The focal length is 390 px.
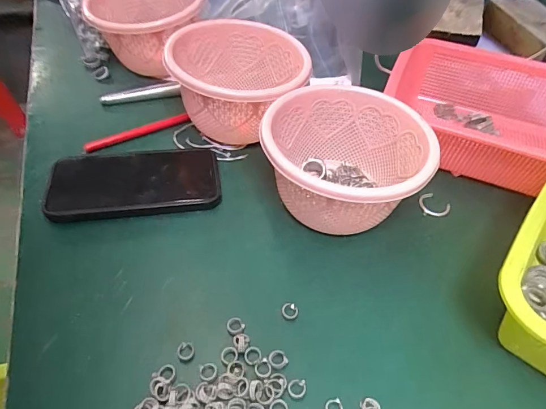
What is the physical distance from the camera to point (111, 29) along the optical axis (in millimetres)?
439

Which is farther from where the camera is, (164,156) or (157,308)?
(164,156)

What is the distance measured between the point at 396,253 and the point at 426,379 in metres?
0.11

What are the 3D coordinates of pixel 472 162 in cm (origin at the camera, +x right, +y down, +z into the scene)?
(20.9, -4.4, 40.8)

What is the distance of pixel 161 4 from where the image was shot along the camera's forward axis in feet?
1.68

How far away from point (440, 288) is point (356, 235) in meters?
0.09

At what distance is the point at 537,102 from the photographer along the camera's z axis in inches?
19.75

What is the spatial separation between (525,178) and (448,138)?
0.301ft

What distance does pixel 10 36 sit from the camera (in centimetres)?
121.1

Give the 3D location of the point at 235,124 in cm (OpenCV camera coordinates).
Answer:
(-3.8, -8.1, 39.4)

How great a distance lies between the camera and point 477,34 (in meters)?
0.58

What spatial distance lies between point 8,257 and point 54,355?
997 millimetres

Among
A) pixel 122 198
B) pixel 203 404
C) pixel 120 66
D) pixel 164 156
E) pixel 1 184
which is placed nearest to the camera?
pixel 203 404

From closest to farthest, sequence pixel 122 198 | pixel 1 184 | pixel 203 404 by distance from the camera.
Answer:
1. pixel 203 404
2. pixel 122 198
3. pixel 1 184

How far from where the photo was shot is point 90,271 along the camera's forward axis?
0.32 m

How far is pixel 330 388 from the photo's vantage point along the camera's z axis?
27.6 centimetres

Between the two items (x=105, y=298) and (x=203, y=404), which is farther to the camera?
(x=105, y=298)

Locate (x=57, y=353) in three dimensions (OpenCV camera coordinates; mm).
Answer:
(-153, 106, 278)

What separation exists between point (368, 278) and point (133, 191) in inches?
9.05

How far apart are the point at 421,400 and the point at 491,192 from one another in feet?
0.81

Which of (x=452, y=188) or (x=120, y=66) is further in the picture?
(x=120, y=66)

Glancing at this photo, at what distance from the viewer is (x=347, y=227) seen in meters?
0.35

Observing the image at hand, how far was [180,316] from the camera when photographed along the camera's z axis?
0.988 ft
